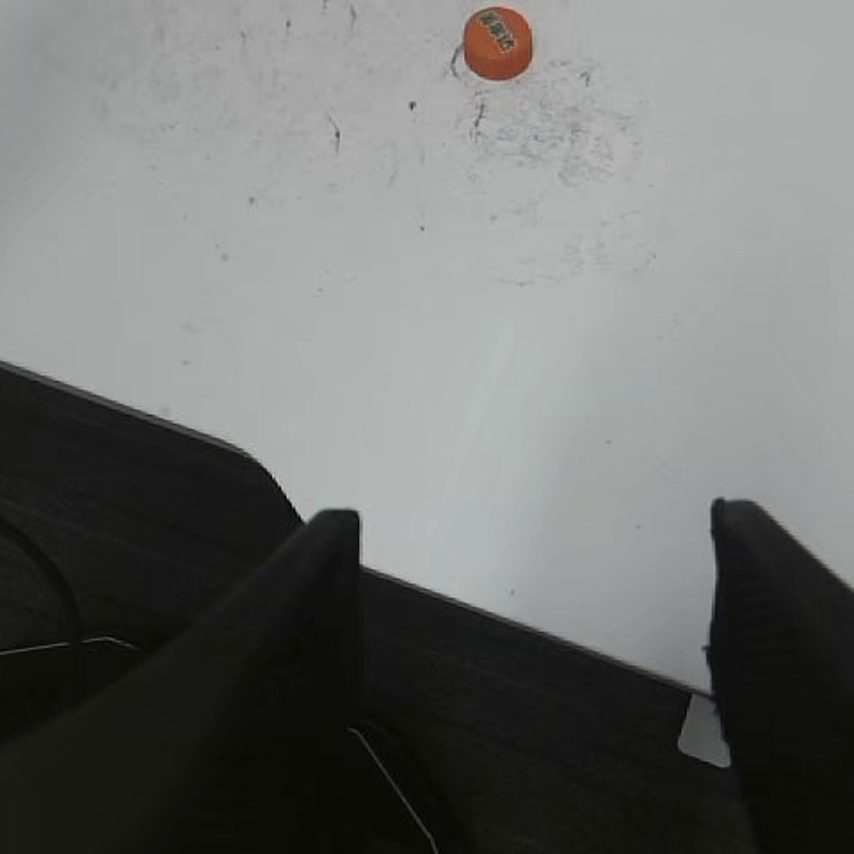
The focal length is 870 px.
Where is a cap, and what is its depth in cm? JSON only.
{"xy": [499, 40], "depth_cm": 36.7}
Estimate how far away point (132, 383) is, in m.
0.322
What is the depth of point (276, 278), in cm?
33.9
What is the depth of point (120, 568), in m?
1.018
